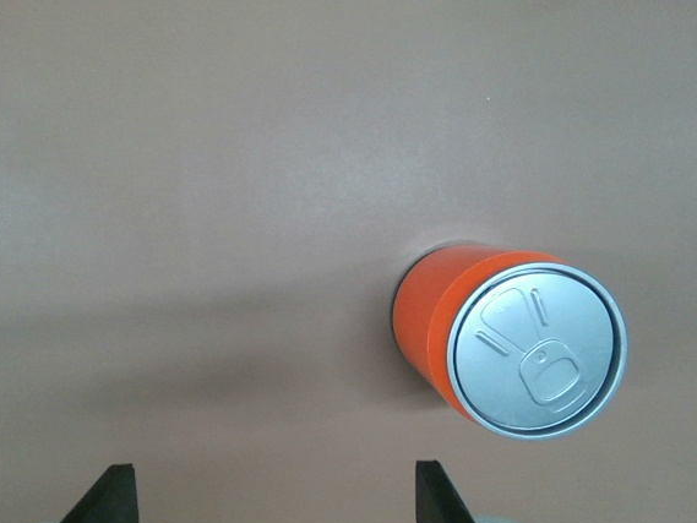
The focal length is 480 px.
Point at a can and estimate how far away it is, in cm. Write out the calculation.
Pixel: (516, 336)
Endpoints: (466, 415), (551, 256)
Span in the image = sqrt((551 - 466)^2 + (415 - 256)^2) = 180 px
Physical span: about 16.2 cm
Depth = focal length * physical span / span in the image = 480 * 16.2 / 180 = 43.2 cm
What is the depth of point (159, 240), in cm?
61.0
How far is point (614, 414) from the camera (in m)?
0.648
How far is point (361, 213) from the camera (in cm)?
60.8
